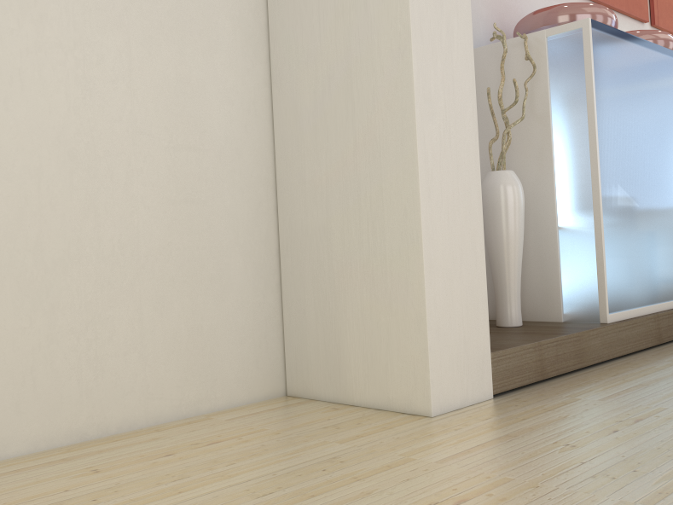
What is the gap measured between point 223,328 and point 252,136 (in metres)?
0.74

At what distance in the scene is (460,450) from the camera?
2.05 m

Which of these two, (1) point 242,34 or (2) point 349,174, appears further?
(1) point 242,34

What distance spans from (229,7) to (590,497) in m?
2.12

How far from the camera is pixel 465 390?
8.49 ft

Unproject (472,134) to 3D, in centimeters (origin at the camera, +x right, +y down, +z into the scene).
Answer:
(49, -42, 268)

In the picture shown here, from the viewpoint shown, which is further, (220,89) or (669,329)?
(669,329)

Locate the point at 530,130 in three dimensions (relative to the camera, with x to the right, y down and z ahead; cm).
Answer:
(94, -59, 365)

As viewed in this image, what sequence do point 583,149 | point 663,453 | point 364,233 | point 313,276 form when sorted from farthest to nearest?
point 583,149 > point 313,276 > point 364,233 > point 663,453

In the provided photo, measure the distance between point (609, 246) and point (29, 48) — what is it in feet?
8.35

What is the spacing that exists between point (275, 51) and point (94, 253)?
1081mm

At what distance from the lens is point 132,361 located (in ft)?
8.25

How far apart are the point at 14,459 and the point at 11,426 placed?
10 cm

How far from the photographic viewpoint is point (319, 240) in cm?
280

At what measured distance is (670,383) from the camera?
2804 mm

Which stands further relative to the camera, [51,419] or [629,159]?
[629,159]

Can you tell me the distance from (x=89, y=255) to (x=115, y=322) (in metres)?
0.24

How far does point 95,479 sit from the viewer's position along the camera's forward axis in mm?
1963

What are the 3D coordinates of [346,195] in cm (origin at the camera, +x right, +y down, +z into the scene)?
(4, -20, 269)

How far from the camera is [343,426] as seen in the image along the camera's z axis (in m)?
2.41

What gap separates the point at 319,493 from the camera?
175 centimetres

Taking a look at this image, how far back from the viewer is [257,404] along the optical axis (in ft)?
9.27

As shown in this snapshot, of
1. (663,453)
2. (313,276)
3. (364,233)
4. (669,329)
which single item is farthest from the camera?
(669,329)
